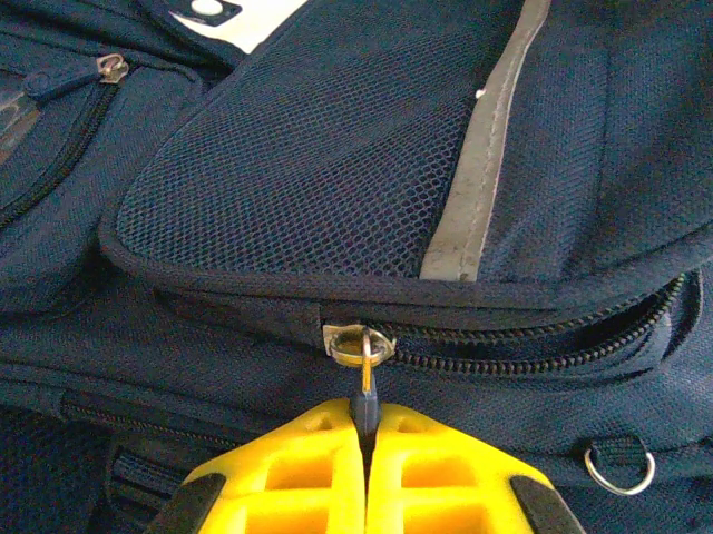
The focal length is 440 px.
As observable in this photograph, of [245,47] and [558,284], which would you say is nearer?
[558,284]

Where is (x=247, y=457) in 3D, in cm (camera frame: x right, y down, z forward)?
(-1.7, 2.9, 6.9)

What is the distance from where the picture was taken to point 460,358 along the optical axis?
96 millimetres

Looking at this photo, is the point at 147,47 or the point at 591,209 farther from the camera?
the point at 147,47

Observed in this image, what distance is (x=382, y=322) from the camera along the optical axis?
8.6 cm

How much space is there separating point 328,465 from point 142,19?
0.714 ft

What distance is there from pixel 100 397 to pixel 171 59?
0.483 feet

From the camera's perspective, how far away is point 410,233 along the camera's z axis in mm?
88

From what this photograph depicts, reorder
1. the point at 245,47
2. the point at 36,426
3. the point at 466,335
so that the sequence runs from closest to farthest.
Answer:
the point at 466,335 < the point at 36,426 < the point at 245,47

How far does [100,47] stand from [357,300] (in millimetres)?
186

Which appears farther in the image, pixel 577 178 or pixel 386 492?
pixel 577 178

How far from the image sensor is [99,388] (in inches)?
4.82

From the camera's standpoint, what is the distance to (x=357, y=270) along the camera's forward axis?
0.275 feet

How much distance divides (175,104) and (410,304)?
14.5cm

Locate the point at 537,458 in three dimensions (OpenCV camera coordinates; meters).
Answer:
(0.043, 0.045, 0.103)

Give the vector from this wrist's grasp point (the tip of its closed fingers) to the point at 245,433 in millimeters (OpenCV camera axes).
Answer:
(-30, 8, 20)

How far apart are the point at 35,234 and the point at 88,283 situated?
0.081 ft

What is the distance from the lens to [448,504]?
58 mm

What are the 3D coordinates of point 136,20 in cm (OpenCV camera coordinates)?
(-10.1, -11.5, 20.1)

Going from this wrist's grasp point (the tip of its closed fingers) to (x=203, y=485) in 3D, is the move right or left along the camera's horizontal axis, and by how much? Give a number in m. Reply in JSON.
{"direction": "left", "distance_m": 0.023}

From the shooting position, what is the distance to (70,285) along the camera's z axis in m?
0.134

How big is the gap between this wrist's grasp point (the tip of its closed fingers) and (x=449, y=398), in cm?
2.3

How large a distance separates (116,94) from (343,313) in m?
0.152

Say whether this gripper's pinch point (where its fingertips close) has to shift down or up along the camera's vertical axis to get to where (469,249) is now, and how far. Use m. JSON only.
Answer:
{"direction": "up", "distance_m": 0.038}

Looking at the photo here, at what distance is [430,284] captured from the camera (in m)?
0.077

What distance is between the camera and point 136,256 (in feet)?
0.314

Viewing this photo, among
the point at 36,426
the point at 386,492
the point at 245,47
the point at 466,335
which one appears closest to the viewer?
the point at 386,492
